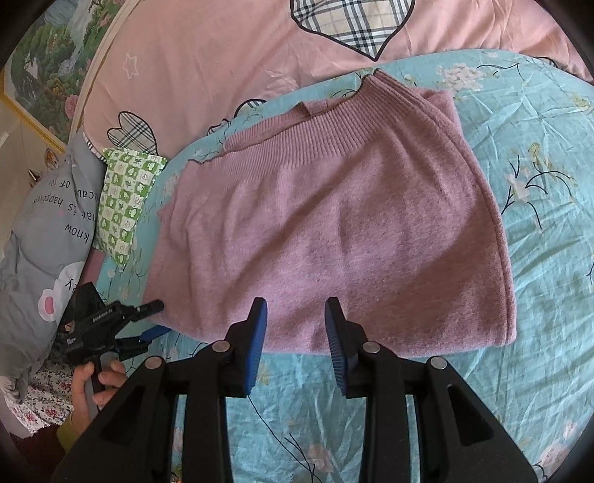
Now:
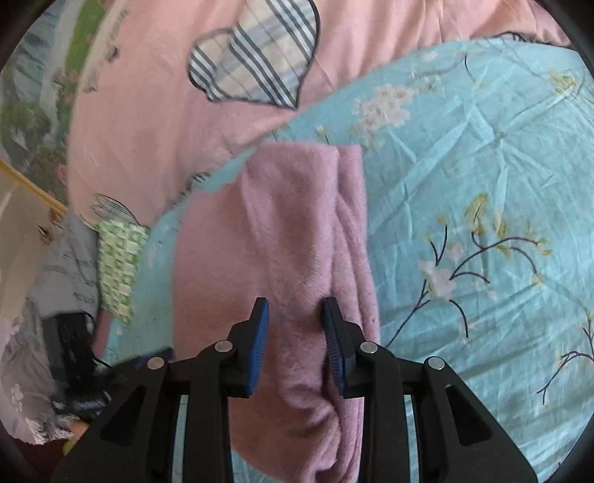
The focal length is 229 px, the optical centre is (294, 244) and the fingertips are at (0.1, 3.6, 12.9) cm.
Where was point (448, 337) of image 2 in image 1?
[529, 228]
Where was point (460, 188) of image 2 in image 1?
[523, 136]
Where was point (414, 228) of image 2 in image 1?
[498, 153]
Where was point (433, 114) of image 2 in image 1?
[498, 91]
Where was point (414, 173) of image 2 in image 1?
[493, 120]
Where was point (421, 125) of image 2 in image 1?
[492, 94]
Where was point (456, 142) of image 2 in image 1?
[516, 111]
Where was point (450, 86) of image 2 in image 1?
[508, 79]
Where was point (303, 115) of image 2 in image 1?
[387, 64]
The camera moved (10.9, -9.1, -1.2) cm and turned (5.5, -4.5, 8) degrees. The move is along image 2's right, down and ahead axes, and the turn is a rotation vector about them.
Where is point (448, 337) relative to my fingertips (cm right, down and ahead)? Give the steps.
Match in image 1: (529, 228)
Lens distortion: too large to triangulate
Depth ≈ 11.1 cm
Right of the camera ≈ 9.7 cm
Down from the camera ≈ 5.9 cm
From the fingertips = (right, down, depth) − fingertips = (9.7, 5.9, 11.1) − (0.1, 3.6, 12.9) = (9.6, 2.3, -1.8) cm
Between the fingers? no
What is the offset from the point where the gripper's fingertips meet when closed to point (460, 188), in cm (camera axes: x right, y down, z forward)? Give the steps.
Match in image 1: (523, 136)
Lens distortion: too large to triangulate
Depth ≈ 12.7 cm
Right of the camera ≈ 11.7 cm
Down from the camera ≈ -3.9 cm
From the fingertips = (right, down, depth) − fingertips = (11.7, -3.9, 12.7) − (0.1, 3.6, 12.9) = (11.6, -7.5, -0.2) cm
Between the fingers? no
